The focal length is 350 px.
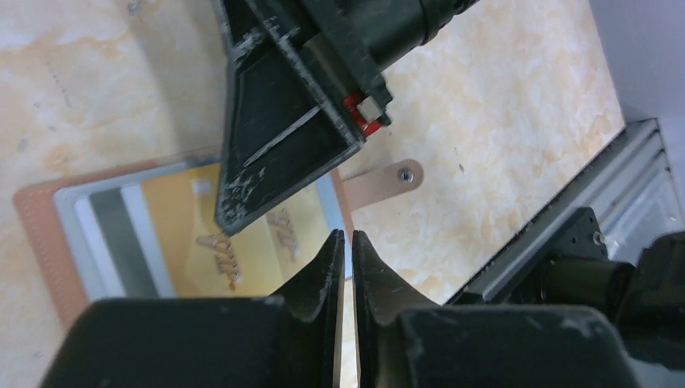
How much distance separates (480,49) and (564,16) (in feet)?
0.494

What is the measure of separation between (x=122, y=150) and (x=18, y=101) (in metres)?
0.044

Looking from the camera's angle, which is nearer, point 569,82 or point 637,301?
point 637,301

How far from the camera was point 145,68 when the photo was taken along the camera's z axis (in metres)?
0.182

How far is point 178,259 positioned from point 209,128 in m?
0.073

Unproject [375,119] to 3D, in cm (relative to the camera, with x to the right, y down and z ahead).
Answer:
(1.1, -3.1, 14.5)

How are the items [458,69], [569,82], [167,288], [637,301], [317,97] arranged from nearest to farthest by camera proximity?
[317,97], [167,288], [637,301], [458,69], [569,82]

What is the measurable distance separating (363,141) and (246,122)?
2.09 inches

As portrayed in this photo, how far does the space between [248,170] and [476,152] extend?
0.211 m

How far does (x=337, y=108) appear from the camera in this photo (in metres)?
0.146

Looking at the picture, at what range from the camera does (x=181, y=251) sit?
17.5 cm

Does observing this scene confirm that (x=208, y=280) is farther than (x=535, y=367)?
Yes

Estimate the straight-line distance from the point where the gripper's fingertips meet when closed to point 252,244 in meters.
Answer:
0.071

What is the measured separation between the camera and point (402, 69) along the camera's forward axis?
26.5 centimetres

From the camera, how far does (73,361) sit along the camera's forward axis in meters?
0.030

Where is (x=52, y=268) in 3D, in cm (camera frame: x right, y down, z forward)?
(-13.8, 3.5, 16.1)

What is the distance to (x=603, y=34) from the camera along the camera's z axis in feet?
1.451

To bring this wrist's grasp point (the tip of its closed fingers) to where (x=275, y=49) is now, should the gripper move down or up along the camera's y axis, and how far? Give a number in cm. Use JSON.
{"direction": "up", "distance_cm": 8.1}

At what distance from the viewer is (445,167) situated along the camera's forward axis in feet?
0.927

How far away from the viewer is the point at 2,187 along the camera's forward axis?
15.3 cm

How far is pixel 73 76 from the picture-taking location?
167 millimetres

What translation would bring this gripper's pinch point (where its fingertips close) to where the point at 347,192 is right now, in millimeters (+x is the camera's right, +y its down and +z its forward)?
(0, -20, 89)

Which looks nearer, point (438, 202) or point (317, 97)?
point (317, 97)

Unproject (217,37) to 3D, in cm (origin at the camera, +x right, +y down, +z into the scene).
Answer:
(-7.5, -9.0, 20.0)

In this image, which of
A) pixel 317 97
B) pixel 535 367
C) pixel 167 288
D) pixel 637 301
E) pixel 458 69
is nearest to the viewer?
pixel 535 367

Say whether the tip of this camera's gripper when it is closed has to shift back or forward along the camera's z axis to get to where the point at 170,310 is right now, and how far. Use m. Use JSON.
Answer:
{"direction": "back", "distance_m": 0.116}

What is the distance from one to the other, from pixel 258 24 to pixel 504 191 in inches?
10.20
